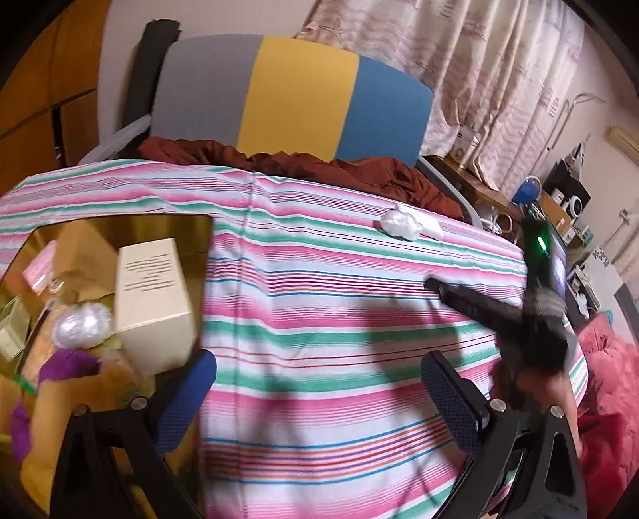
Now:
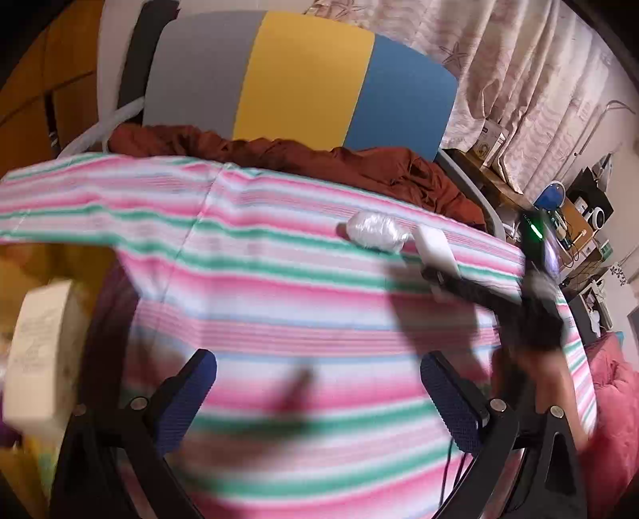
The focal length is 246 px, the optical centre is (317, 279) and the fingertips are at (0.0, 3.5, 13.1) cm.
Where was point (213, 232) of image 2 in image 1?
[264, 219]
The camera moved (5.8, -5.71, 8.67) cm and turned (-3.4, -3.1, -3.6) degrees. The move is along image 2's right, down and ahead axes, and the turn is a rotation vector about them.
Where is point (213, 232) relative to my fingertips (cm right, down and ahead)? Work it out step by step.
Same point in image 1: (264, 219)
Lens distortion: too large to triangulate
Depth by eye ≈ 23.4 cm
Right of the camera ≈ -10.7 cm
Down from the camera ≈ -4.8 cm
From the fingertips = (right, down, depth) − fingertips = (-10.7, -4.8, 23.4) − (0.0, 3.5, 13.1) = (-10.7, -8.3, 10.3) cm
Between the fingers? no
